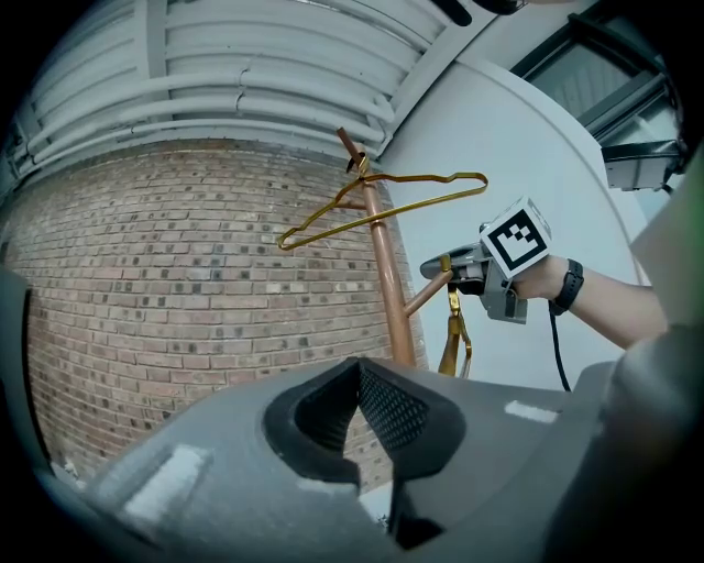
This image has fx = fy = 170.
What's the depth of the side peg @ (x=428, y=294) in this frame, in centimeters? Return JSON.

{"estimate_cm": 22.1}

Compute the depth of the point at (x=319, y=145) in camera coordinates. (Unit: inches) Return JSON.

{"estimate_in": 40.3}

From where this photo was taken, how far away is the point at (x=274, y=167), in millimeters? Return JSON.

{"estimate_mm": 839}

